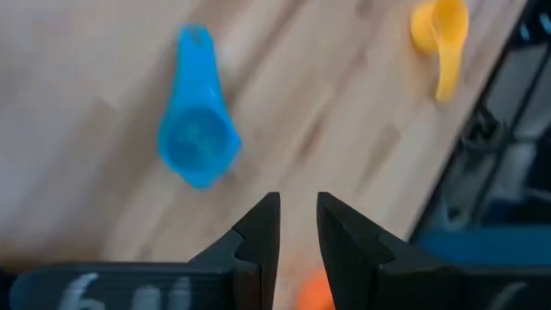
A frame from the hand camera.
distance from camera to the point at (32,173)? 235mm, roughly.
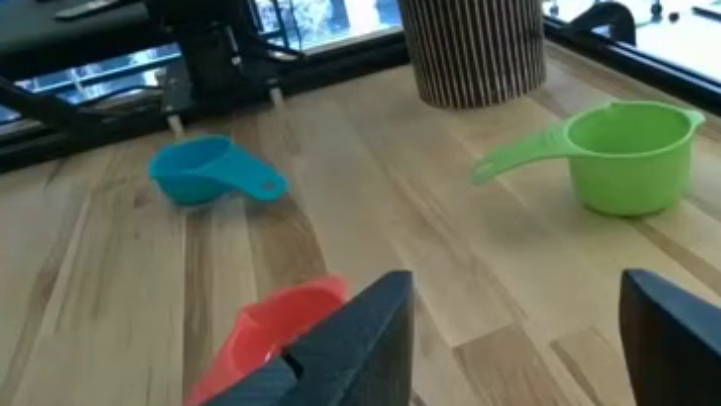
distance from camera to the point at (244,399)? 65mm, roughly.
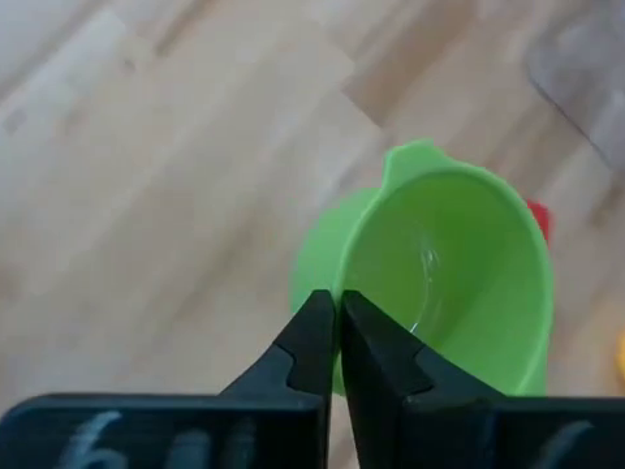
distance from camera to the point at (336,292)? 103mm, roughly.
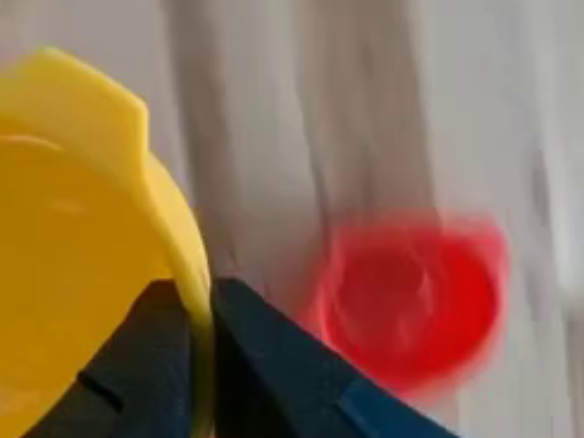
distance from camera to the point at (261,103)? 275mm, roughly.
